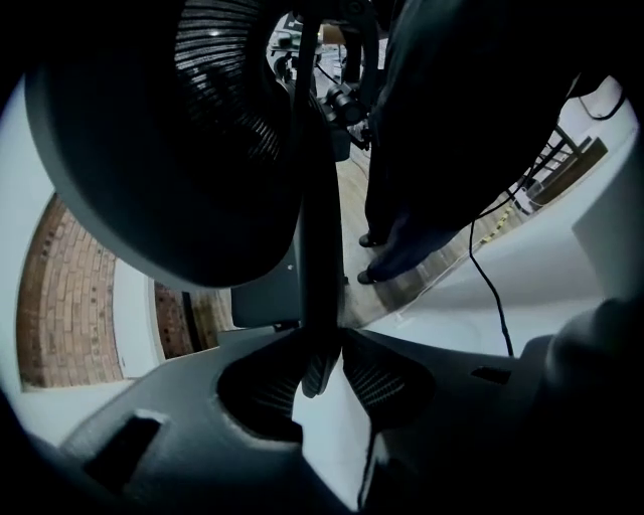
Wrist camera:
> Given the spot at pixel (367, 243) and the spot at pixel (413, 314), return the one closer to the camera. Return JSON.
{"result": "spot at pixel (413, 314)"}
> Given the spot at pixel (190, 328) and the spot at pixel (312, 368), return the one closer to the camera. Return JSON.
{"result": "spot at pixel (312, 368)"}
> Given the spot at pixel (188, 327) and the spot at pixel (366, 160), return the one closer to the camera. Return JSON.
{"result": "spot at pixel (188, 327)"}
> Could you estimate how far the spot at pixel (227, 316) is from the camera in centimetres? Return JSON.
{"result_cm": 117.3}
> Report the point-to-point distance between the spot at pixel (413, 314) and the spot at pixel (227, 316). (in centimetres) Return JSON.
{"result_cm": 141.1}
